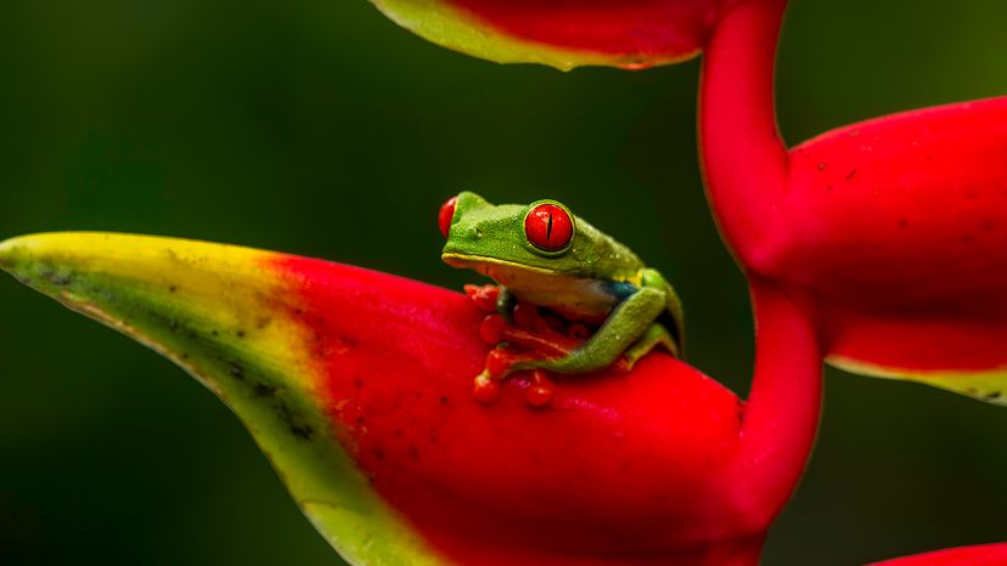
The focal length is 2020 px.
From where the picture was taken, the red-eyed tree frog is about 0.314 meters away.
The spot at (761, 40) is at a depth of 0.298 meters.
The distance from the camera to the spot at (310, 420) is 0.292 meters.
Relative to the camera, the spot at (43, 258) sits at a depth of 0.286 meters.
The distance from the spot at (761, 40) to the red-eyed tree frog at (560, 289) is 0.050 meters.
